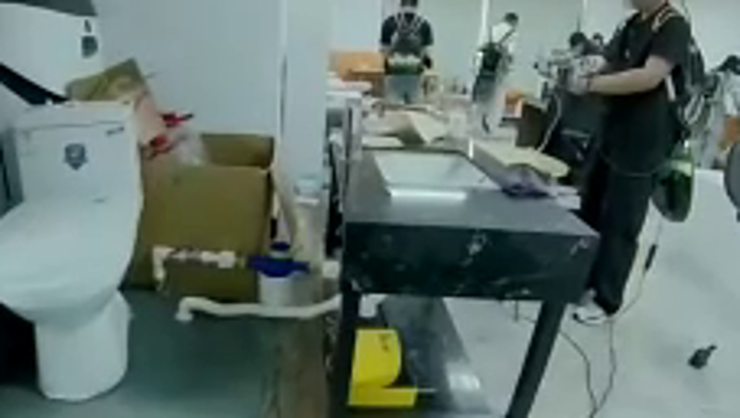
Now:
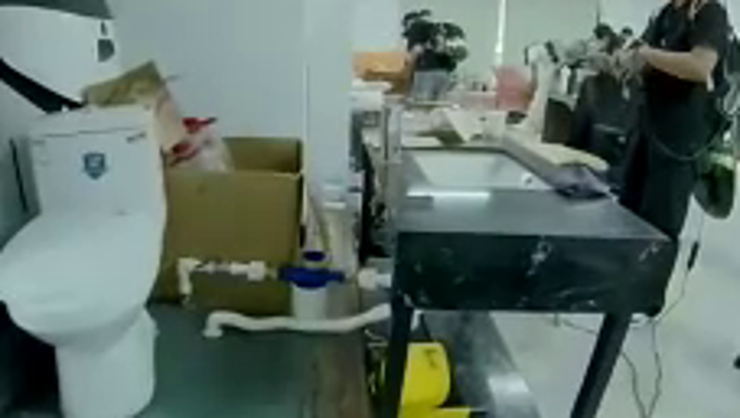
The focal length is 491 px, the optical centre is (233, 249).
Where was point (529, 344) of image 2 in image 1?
[486, 336]
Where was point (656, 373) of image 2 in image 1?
[610, 368]
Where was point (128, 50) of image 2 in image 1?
[110, 47]
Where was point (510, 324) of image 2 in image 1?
[464, 315]
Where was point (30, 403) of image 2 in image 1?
[10, 377]
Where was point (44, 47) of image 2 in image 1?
[31, 43]
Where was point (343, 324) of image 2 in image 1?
[307, 311]
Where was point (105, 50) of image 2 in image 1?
[89, 47]
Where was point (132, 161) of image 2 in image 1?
[110, 153]
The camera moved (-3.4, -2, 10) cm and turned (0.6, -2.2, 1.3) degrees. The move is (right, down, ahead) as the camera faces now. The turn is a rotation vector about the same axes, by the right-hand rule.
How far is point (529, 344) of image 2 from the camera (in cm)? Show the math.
In image 1: (486, 336)
Lens distortion: too large to triangulate
Estimated depth ≈ 199.7 cm
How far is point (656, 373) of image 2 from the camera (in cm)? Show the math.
In image 1: (610, 368)
Lens distortion: too large to triangulate
Estimated depth ≈ 171.7 cm
